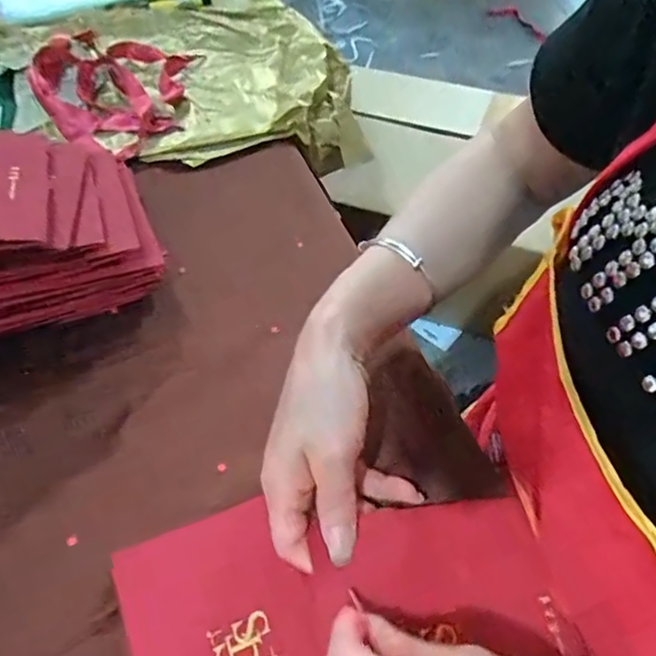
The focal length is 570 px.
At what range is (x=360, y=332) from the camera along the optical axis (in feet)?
1.034

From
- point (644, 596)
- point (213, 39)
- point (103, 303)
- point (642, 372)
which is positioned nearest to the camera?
point (642, 372)

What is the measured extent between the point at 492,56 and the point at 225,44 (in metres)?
1.347

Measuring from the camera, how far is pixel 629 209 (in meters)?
0.183

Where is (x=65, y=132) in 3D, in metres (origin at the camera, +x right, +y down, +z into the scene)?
(-0.256, -0.192, 0.558)

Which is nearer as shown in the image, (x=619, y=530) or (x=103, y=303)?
(x=619, y=530)

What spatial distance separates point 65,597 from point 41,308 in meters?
0.192

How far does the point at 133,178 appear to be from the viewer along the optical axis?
501 mm

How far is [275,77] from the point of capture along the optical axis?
59.9 centimetres

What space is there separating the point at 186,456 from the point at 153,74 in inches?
17.80

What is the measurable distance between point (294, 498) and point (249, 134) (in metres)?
0.385

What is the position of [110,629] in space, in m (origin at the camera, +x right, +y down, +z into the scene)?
(-0.115, 0.160, 0.303)

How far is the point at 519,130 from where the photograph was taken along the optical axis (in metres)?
0.345

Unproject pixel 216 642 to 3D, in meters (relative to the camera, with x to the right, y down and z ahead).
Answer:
(-0.056, 0.159, 0.288)

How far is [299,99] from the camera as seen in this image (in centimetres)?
55.5

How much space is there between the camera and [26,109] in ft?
1.845

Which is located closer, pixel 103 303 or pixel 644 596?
pixel 644 596

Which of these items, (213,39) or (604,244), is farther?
(213,39)

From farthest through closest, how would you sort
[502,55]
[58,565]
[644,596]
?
[502,55] → [58,565] → [644,596]

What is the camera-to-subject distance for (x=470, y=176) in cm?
34.8

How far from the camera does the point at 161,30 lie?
0.661 m

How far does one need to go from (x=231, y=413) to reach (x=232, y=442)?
0.064 ft

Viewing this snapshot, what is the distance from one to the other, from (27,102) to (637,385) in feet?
2.000
